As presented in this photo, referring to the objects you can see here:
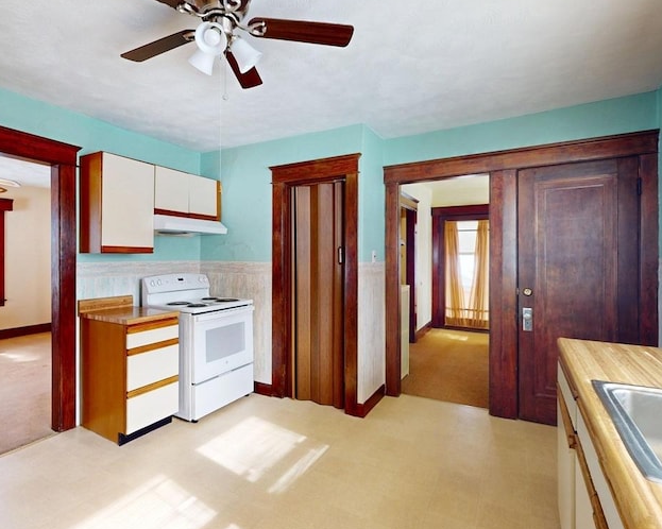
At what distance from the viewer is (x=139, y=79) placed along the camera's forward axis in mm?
2272

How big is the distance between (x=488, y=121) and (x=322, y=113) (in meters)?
1.39

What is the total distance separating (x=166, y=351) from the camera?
2756 millimetres

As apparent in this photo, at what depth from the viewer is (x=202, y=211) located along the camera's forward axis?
11.3 feet

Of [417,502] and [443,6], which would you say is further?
[417,502]

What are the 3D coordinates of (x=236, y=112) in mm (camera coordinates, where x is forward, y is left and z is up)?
(2779, 739, 1194)

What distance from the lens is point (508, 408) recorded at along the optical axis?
9.78 feet

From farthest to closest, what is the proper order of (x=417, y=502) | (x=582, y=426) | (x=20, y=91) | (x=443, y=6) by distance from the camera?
(x=20, y=91), (x=417, y=502), (x=443, y=6), (x=582, y=426)

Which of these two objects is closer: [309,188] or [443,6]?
[443,6]

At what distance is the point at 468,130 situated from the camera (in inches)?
120

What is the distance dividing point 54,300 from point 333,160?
245 cm

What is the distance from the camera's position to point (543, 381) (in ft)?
9.43

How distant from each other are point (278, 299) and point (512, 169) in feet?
7.56

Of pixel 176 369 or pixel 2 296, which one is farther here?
pixel 2 296

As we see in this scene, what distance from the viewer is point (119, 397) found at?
254 cm

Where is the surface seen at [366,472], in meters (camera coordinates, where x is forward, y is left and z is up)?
(2.23, -0.22, -1.30)

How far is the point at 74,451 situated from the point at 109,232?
1.56 m

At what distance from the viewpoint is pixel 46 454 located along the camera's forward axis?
242 centimetres

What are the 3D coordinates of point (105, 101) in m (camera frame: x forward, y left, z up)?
(2.58, 1.63, 1.18)

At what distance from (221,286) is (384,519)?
263 centimetres

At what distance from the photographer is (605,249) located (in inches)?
104

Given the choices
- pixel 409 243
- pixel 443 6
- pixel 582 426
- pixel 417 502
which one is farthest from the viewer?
pixel 409 243

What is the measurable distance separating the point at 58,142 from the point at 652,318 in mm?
4453
